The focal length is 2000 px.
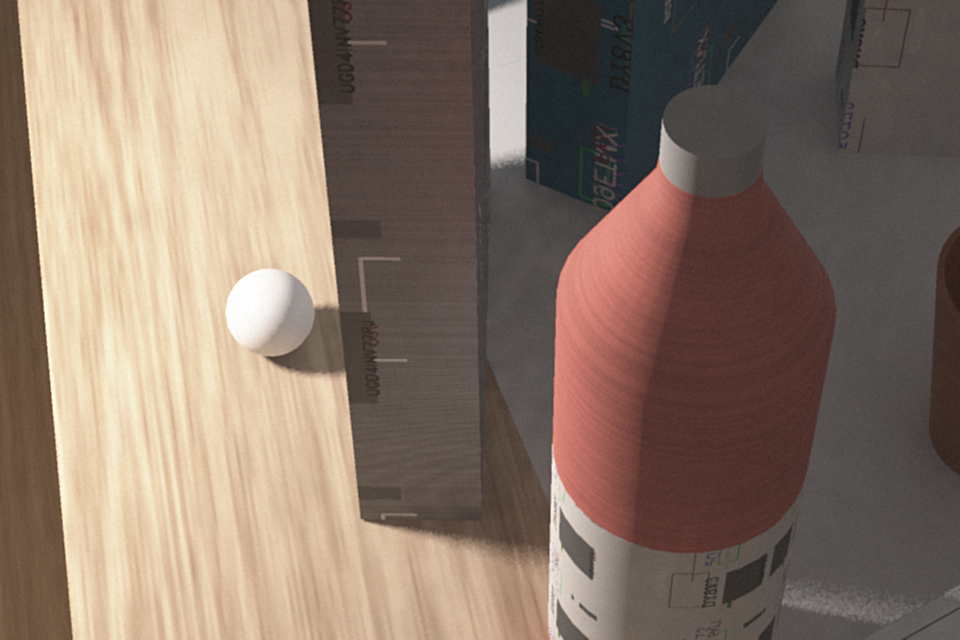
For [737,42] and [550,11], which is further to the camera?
[737,42]

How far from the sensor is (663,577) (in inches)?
26.57

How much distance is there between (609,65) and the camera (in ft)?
2.960

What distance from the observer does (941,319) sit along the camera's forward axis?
31.98 inches

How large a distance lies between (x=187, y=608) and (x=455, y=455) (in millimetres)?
129

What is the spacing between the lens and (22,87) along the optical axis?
2.206 m

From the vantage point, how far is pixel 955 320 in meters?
0.796

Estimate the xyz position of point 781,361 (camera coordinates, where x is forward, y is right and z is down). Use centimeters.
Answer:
(60.4, 9.1, 1.3)

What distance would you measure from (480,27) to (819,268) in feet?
0.651

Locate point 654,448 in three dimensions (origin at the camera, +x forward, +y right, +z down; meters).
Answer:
(0.622, 0.054, 0.040)

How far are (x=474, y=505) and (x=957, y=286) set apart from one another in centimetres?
22.5

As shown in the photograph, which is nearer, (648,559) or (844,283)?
(648,559)

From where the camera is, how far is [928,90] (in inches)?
37.87

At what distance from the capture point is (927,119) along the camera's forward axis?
976mm

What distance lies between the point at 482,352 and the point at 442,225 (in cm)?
13.8

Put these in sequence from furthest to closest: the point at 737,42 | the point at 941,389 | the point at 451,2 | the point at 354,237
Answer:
the point at 737,42
the point at 941,389
the point at 354,237
the point at 451,2

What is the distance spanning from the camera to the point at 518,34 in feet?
3.472
